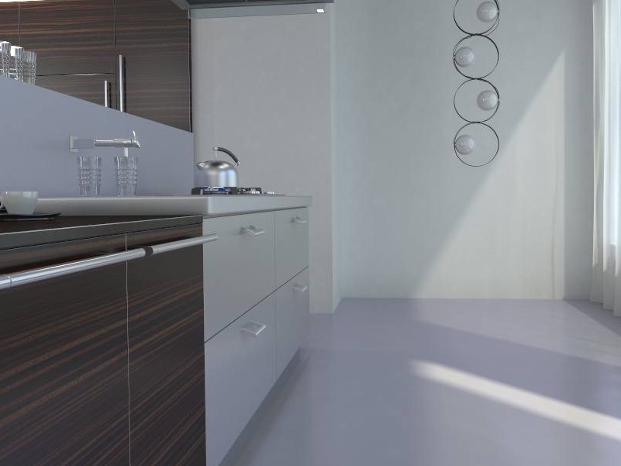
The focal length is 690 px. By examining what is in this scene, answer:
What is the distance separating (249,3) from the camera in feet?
13.0

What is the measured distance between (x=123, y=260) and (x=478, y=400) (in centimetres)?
219

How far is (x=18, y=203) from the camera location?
1568 mm

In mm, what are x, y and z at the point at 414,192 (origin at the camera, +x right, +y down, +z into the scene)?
(919, -357, 6065)

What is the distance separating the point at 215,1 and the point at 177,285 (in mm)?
2672

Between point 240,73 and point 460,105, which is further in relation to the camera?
point 460,105

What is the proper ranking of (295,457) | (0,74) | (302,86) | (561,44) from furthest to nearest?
(561,44), (302,86), (295,457), (0,74)

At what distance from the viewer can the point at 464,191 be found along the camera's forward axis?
601cm

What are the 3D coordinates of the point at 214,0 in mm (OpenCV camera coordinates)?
(-553, -1339, 3930)

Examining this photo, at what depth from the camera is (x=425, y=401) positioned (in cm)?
304

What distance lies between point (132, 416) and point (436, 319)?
3848 mm

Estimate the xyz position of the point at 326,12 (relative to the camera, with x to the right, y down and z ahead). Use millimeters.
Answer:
(125, -1693, 5227)

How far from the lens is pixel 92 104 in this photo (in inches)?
111

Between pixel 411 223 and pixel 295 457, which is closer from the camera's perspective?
pixel 295 457

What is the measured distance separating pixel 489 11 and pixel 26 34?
12.0 ft

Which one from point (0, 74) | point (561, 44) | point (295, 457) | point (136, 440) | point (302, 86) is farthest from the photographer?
point (561, 44)

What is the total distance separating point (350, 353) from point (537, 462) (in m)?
1.72

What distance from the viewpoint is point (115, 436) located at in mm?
1353

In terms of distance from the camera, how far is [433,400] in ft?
10.0

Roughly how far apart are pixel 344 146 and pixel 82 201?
170 inches

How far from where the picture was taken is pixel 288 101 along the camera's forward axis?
5303mm

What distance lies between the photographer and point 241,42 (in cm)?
533

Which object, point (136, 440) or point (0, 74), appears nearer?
point (136, 440)
